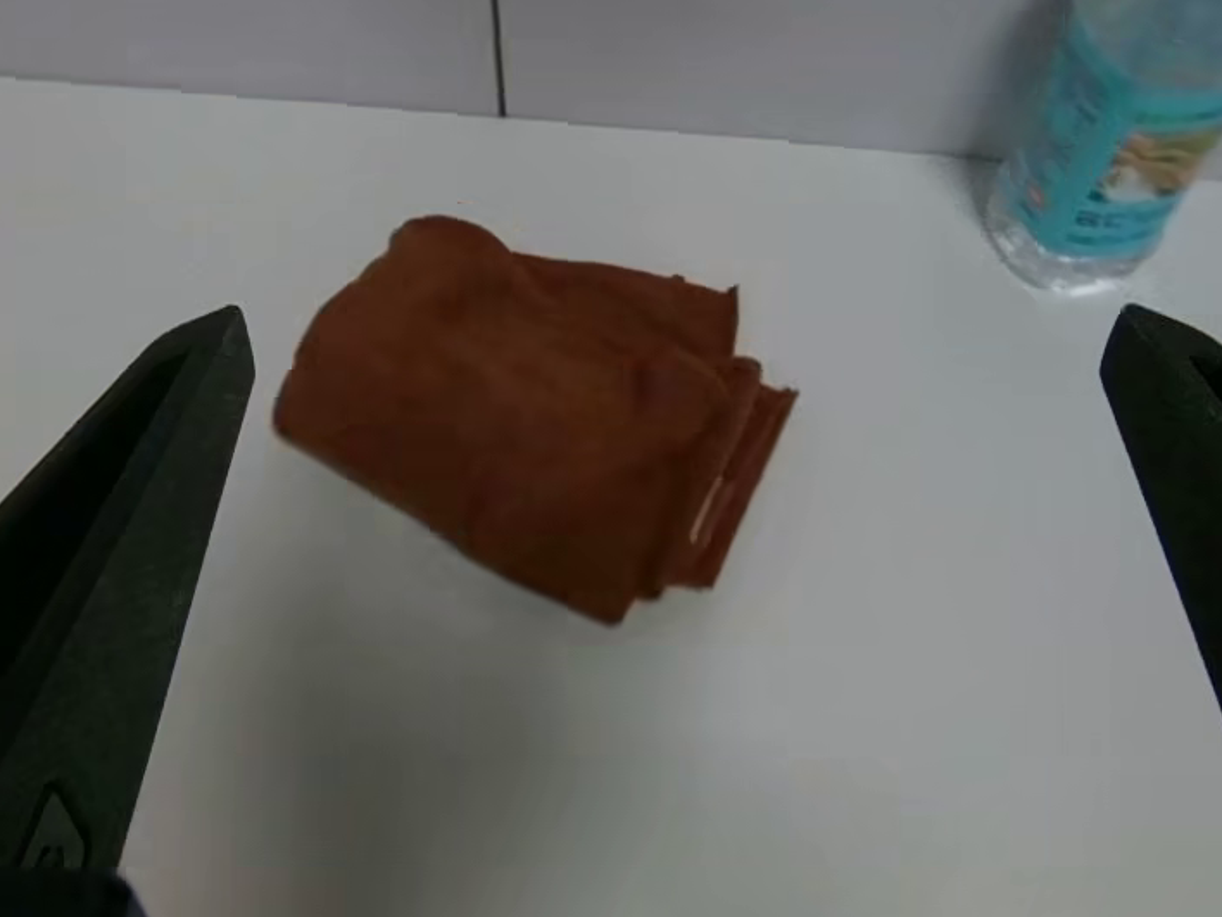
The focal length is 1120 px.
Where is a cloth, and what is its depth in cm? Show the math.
Position in the image: (525, 389)
Edges: (325, 307), (751, 492)
Apparent size = sqrt((751 - 325)^2 + (492 - 307)^2) = 464 px
Actual size: about 16.3 cm
Depth = focal length * actual size / apparent size = 1120 * 16.3 / 464 = 39.3 cm
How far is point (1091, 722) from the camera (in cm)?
36.0
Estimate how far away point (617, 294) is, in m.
0.433
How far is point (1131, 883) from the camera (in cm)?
33.3
